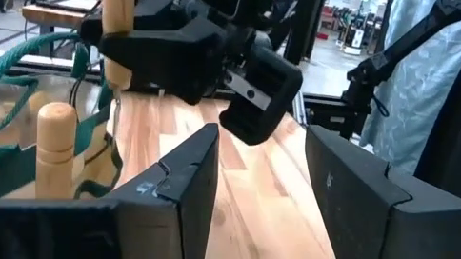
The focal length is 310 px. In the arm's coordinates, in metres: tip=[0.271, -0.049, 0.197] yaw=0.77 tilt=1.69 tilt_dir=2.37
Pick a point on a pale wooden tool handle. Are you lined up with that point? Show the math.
Pale wooden tool handle: pixel (56, 119)
Where the gripper would land, going straight down: below the image
Offset right in the image ~ -0.093 m
Offset up in the image ~ 0.036 m
Image right, in the arm's axes = (cos(yaw), sin(yaw)) = (cos(0.77), sin(0.77)) = (0.718, 0.696)
Image up, in the arm's axes = (-sin(yaw), cos(yaw)) = (-0.696, 0.718)
Move = offset right * image right + offset up * image up = -0.093 * (0.718, 0.696) + 0.036 * (-0.696, 0.718) = (-0.092, -0.039) m
Goal = tip + move = (0.271, -0.049) + (-0.092, -0.039) = (0.179, -0.088) m
Length of the move = sqrt((-0.092)**2 + (-0.039)**2) = 0.100 m
Lined up (within 0.02 m)? 0.100 >= 0.02, so no
